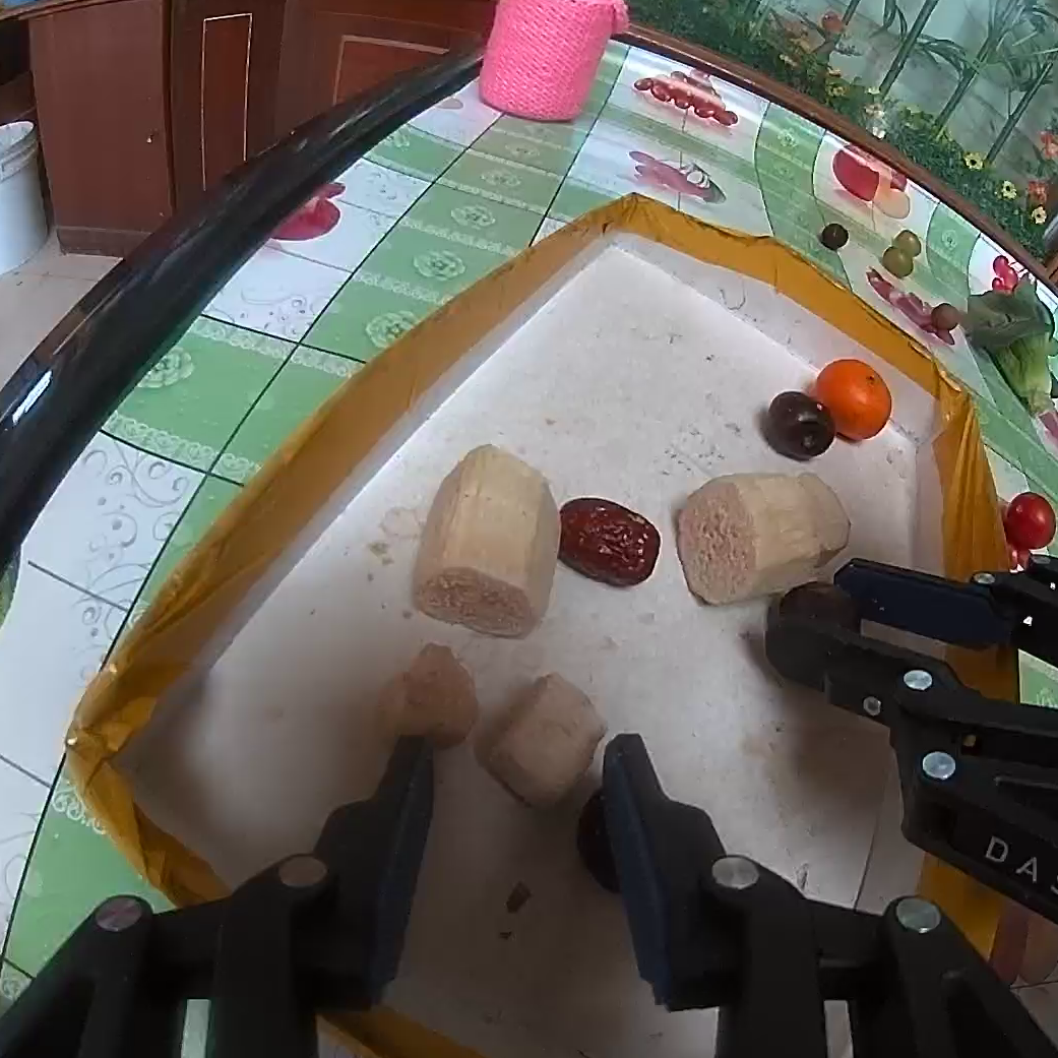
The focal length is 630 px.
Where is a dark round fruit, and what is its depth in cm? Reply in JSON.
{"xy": [798, 430], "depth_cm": 20.6}
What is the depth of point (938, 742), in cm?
10.1
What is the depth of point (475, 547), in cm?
13.3
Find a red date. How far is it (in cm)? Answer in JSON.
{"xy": [606, 540], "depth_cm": 16.0}
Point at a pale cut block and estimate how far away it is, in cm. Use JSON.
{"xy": [487, 554], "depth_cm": 13.3}
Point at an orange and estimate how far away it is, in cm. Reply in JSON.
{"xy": [849, 388], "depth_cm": 21.8}
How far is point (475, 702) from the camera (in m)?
0.135
